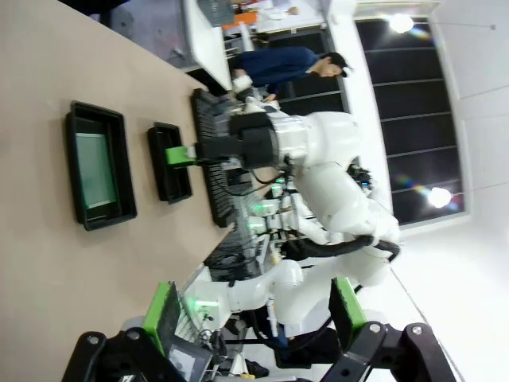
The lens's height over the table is 32.1 cm.
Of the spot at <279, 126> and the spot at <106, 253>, the spot at <279, 126> is higher.
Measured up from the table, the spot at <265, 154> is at 27.0 cm.
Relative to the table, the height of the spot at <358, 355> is 33.3 cm.
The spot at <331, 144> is 37.7 cm above the table.
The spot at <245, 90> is 25.5 cm above the table.
